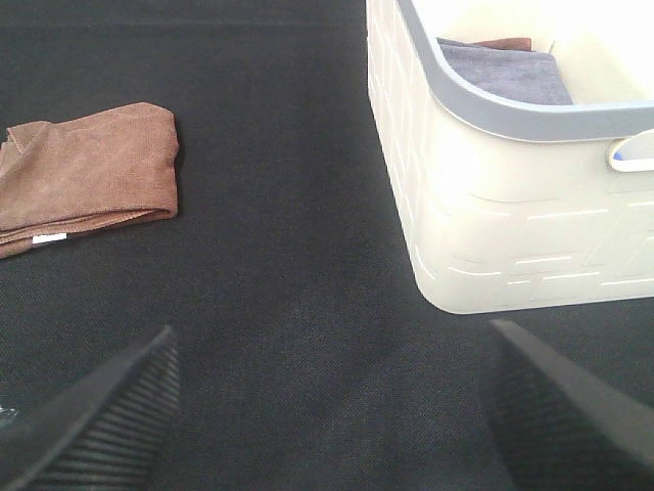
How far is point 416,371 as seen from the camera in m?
0.375

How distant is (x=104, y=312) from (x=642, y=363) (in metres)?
0.409

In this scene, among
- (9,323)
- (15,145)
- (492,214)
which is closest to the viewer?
(492,214)

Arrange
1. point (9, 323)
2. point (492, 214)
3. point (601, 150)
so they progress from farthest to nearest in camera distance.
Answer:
point (9, 323), point (492, 214), point (601, 150)

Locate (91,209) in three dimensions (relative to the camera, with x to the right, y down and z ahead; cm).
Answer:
(-20.5, -1.6, 44.8)

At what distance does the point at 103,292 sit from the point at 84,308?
0.019 metres

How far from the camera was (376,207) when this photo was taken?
1.566 feet

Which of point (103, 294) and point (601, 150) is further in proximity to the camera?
point (103, 294)

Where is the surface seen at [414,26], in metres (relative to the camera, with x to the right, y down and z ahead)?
(0.050, -0.116, 0.296)

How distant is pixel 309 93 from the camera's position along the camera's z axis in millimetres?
587

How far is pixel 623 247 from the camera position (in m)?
0.335

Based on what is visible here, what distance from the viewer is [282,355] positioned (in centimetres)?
38.3

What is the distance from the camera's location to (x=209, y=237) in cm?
45.4

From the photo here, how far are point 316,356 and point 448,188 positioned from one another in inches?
6.47

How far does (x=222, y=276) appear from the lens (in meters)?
0.428

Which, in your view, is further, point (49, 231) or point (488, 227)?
point (49, 231)

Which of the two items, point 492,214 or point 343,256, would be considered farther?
point 343,256

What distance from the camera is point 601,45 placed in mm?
505

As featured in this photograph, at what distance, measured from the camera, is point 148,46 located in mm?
646

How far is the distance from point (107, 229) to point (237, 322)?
15.7 centimetres

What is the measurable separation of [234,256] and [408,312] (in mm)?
155

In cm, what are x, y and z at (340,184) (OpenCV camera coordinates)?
(1.3, -4.2, 49.6)

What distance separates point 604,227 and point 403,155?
15.5 cm
